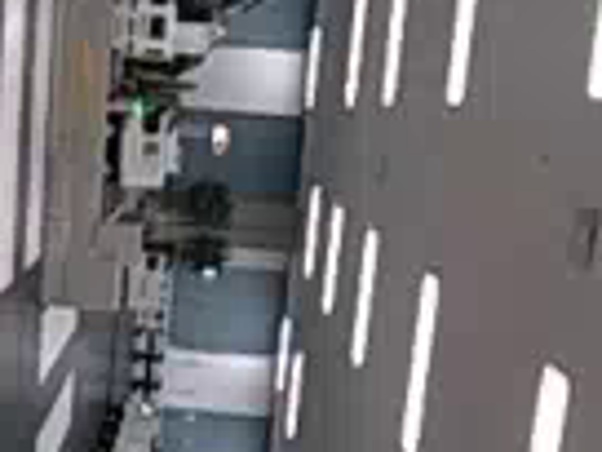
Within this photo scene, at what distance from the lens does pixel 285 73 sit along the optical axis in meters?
12.261

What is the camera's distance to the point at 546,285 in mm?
4707

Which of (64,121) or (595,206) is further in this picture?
(64,121)

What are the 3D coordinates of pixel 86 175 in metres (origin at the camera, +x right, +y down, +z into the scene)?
(-1.625, -0.388, 7.132)

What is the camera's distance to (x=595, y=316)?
13.544 ft

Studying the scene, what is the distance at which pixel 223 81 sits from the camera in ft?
40.249

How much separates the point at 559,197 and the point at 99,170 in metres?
3.904

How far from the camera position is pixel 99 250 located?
7.534m

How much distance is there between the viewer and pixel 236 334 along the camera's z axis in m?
12.084

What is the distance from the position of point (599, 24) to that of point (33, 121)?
125.14 inches

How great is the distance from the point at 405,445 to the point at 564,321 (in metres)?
2.784

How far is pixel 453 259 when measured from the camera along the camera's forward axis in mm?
6246

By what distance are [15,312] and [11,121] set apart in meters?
1.270

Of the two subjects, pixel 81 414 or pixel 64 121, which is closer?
pixel 64 121

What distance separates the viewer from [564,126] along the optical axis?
185.32 inches

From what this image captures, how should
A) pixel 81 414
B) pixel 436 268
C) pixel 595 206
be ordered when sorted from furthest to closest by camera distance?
pixel 81 414 → pixel 436 268 → pixel 595 206

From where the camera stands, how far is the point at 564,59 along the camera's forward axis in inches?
189.47

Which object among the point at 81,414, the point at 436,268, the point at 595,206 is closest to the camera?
the point at 595,206

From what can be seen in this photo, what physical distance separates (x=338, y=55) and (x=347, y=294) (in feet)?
10.150

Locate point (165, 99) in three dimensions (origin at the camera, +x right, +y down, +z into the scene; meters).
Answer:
(-1.387, -1.271, 9.726)

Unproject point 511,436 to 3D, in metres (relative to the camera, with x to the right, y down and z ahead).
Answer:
(0.989, 1.030, 4.893)

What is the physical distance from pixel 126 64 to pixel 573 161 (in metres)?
6.085
